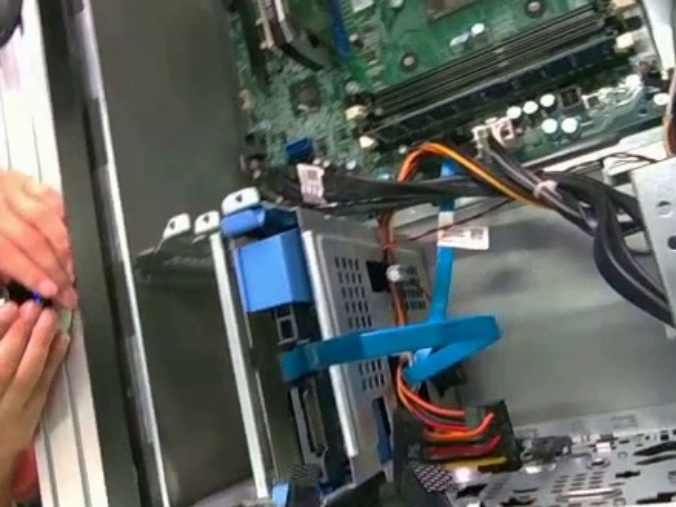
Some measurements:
Is the spot at pixel (x=216, y=154) nearer the camera than the disk at (x=308, y=409) is? Answer: No.
Is the spot at pixel (x=325, y=157) nearer the camera than the spot at pixel (x=559, y=54) is? Answer: No.
Is the spot at pixel (x=385, y=406) nearer the camera than the spot at pixel (x=37, y=433) is? Answer: Yes.
